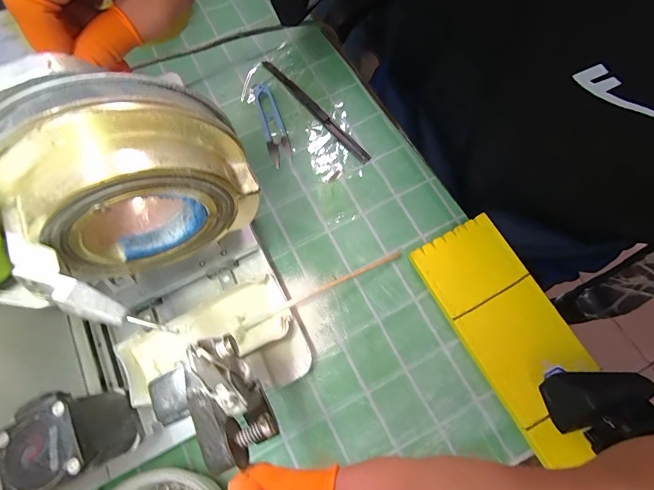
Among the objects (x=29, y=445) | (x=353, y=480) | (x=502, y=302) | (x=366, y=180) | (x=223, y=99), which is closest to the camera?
(x=353, y=480)

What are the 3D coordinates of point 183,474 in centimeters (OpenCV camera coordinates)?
(-9.9, 15.9, 23.0)

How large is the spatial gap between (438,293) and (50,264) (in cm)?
26.1

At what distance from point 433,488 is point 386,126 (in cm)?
32.1

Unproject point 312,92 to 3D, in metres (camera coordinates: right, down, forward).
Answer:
(-0.016, -0.172, 0.375)

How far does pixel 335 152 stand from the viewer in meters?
0.350

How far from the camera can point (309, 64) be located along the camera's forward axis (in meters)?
0.392

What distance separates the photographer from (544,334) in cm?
27.3

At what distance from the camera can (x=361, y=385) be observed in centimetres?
28.1

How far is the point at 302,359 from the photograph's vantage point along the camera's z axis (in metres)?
0.271

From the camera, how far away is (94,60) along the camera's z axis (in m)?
0.193

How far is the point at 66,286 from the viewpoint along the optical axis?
0.138m

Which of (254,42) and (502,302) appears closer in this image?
(502,302)

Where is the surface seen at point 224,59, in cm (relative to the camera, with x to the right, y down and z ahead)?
(-11.9, -21.7, 38.8)

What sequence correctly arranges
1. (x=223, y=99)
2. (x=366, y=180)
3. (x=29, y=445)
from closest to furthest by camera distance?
(x=29, y=445)
(x=366, y=180)
(x=223, y=99)

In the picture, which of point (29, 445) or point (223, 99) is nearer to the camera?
point (29, 445)

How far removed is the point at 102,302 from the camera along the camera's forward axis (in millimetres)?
142

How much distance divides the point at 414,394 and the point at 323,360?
0.263ft

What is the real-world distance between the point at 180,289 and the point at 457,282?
9.66 inches

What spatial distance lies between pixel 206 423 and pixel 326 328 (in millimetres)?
152

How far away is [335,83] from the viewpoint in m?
0.380

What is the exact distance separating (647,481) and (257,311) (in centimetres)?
25.0
